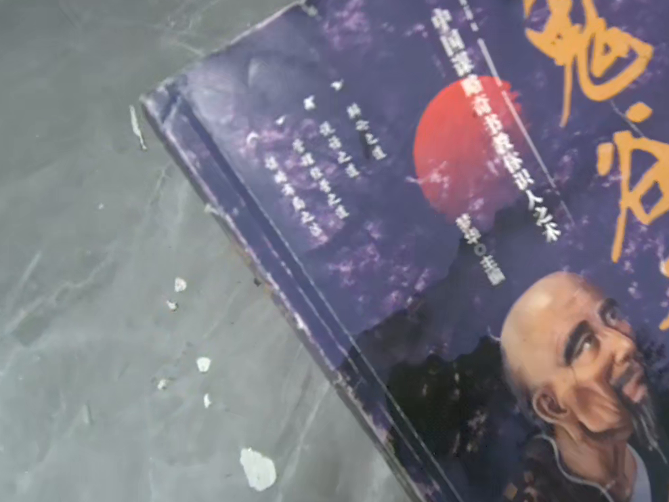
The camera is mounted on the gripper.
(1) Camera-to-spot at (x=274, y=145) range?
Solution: Somewhere near 4.7 inches.
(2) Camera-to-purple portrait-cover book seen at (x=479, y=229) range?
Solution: Somewhere near 4.8 inches.
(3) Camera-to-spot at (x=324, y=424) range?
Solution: Somewhere near 6.3 inches.
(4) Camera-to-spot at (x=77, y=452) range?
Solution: Somewhere near 5.8 inches.
